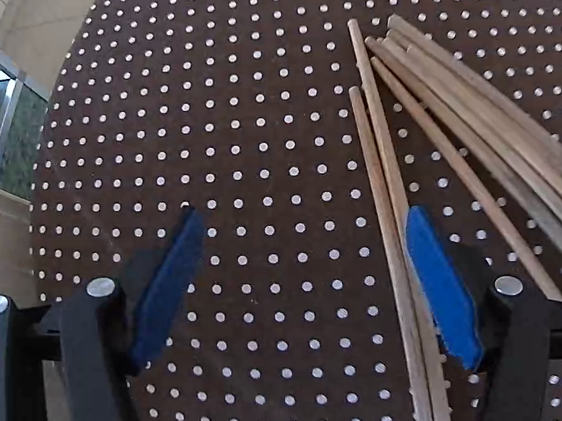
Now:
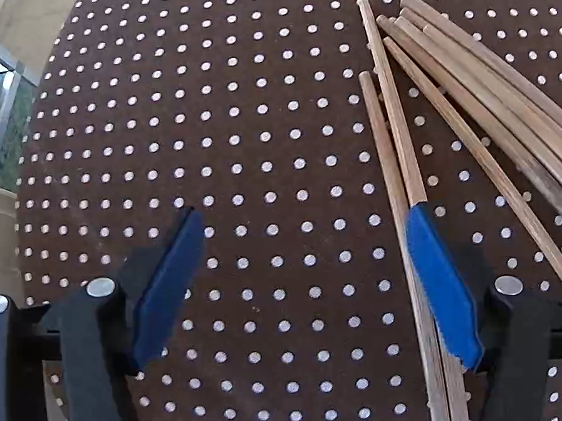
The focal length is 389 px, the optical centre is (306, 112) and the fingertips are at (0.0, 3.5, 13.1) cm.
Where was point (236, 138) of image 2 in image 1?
[237, 148]
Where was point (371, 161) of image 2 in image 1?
[359, 169]
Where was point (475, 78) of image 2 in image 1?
[454, 94]
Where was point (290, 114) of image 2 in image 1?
[285, 126]
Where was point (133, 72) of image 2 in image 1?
[142, 87]
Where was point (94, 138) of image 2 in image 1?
[105, 147]
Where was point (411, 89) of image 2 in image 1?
[395, 105]
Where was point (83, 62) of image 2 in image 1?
[94, 76]
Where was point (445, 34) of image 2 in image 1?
[427, 54]
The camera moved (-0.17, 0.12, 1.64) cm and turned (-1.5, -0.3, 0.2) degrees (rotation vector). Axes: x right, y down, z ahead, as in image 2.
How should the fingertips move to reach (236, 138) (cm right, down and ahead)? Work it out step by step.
Match in image 1: (237, 148)
Lens distortion: small
Without the rotation = (237, 148) rotated by (1.5, 0.3, -0.2) degrees = (239, 138)
Disparity in x = 239 - 236 = 3 px, too small to triangulate
Depth ~ 15.0 cm
Right of the camera = (x - centre x) * depth / focal length = (236 - 306) * 15.0 / 389 = -2.7 cm
Down from the camera = (y - centre y) * depth / focal length = (138 - 112) * 15.0 / 389 = 1.0 cm
Offset = (right, down, depth) - fingertips = (-2.7, 1.0, 15.0) - (0.0, 3.5, 13.1) = (-2.7, -2.5, 1.9) cm
If I closed now, would that point be between the fingertips? no
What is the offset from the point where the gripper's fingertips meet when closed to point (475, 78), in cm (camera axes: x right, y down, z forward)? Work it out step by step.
Match in image 1: (454, 94)
Lens distortion: too large to triangulate
Depth ~ 14.1 cm
Right of the camera ~ 6.6 cm
Down from the camera ~ -1.3 cm
Offset = (right, down, depth) - fingertips = (6.6, -1.3, 14.1) - (0.0, 3.5, 13.1) = (6.6, -4.8, 1.0) cm
If I closed now, would that point be between the fingertips? no
